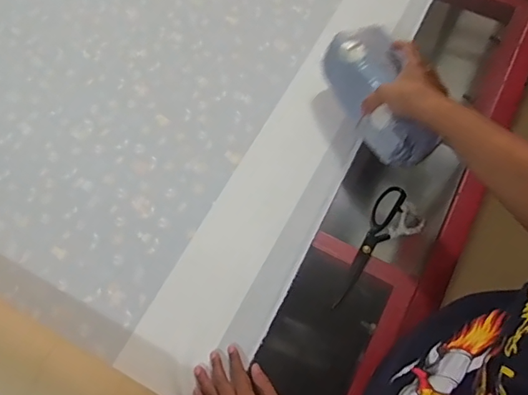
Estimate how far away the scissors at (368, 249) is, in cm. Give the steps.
Edge pixels: (332, 305), (424, 221)
Physical size across the view ≈ 19.6 cm
Apparent size = √((424 − 332)² + (305 − 221)²) = 125 px
Focal length ≈ 460 px
Depth = focal length × physical size ÷ apparent size = 460 × 19.6 ÷ 125 = 72.1 cm
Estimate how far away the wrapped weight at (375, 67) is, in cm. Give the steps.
Edge pixels: (343, 31), (415, 164)
Physical size across the view ≈ 24.0 cm
Apparent size = √((415 − 343)² + (164 − 31)²) = 151 px
Depth = focal length × physical size ÷ apparent size = 460 × 24.0 ÷ 151 = 73.1 cm
